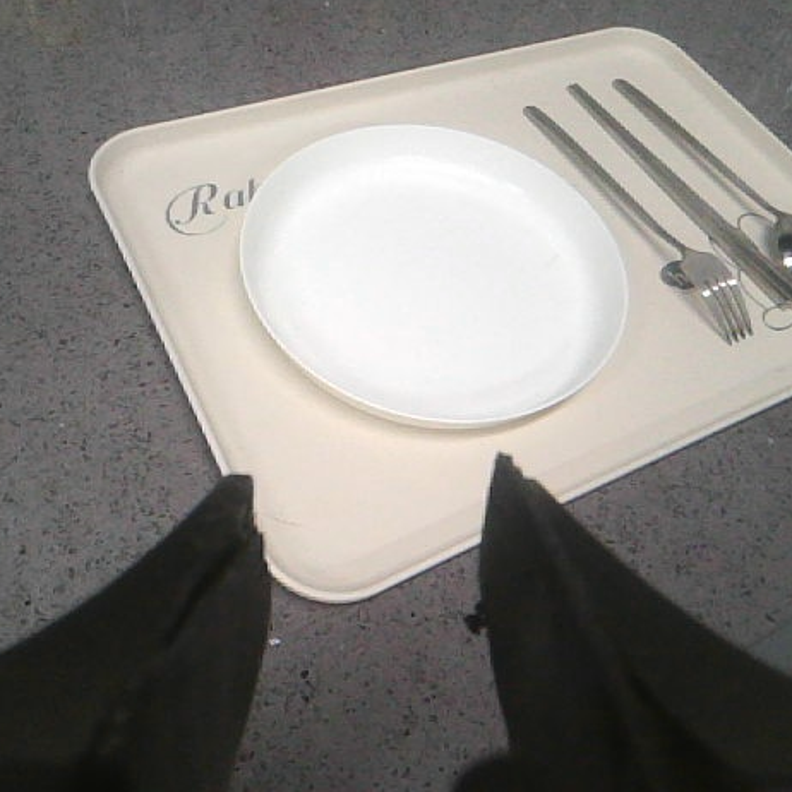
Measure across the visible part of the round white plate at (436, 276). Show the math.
True span ≈ 18.1 cm
Edges: (244, 229), (623, 324)
Span in pixels = √((623 - 244)² + (324 - 229)²) = 391 px
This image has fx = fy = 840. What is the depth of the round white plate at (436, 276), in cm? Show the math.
Distance = focal length · true span / span in pixels = 840 · 18.1 / 391 = 38.9 cm
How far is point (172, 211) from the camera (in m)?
0.41
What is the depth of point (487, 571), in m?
0.12
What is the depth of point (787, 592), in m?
0.34
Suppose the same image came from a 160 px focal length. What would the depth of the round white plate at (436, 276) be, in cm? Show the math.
Distance = focal length · true span / span in pixels = 160 · 18.1 / 391 = 7.4 cm
